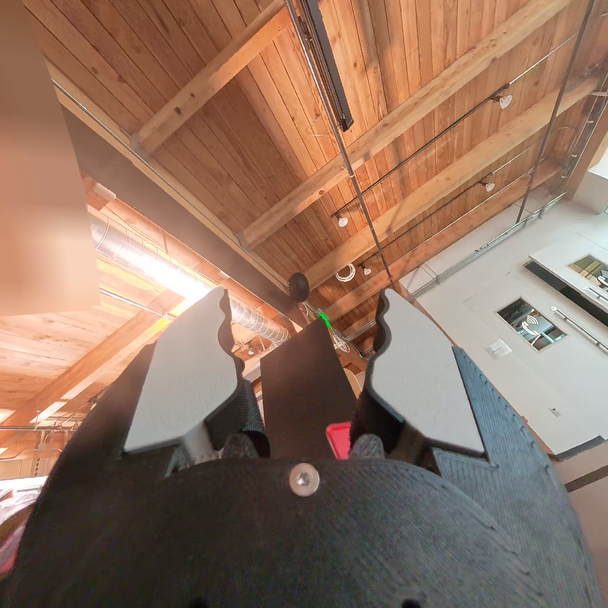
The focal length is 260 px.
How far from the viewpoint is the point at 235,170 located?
8.101 feet

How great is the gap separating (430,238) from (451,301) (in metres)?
1.190

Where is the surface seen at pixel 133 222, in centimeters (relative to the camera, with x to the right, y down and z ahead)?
(-162.5, -77.9, 242.7)

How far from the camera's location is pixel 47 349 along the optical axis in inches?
122.32

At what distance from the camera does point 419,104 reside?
2.492 m

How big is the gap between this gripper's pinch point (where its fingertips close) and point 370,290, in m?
4.713

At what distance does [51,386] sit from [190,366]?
497.0 centimetres

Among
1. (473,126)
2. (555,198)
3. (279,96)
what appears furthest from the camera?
(555,198)

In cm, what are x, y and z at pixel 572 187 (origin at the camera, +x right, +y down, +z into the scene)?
(441.9, -191.9, 419.5)

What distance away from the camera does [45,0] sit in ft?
4.672

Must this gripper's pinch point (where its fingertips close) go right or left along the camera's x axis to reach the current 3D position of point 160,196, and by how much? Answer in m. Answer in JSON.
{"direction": "left", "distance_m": 1.063}

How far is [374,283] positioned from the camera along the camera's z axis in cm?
471.3

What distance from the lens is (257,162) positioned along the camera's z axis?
2.491 meters

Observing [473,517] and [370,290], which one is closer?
[473,517]

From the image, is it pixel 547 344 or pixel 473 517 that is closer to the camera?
pixel 473 517

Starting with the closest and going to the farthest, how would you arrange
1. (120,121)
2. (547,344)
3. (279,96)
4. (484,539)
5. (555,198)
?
1. (484,539)
2. (120,121)
3. (279,96)
4. (547,344)
5. (555,198)

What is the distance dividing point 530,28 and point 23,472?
25.491 feet

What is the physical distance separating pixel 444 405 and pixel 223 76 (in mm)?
2364

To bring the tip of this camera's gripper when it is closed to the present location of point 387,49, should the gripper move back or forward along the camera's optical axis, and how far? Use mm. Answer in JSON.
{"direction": "forward", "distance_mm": 2083}

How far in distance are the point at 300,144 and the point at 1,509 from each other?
197.85 inches

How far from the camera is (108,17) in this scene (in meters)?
1.544

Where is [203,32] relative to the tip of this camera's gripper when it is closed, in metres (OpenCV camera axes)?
(-0.684, -1.841, 1.591)

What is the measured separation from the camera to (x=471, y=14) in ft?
7.491

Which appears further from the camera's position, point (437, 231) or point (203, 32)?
point (437, 231)

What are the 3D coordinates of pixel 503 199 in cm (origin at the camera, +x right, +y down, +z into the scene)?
(334.5, -174.3, 427.4)

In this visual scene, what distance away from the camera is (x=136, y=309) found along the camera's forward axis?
320.0cm

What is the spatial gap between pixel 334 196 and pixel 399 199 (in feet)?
3.521
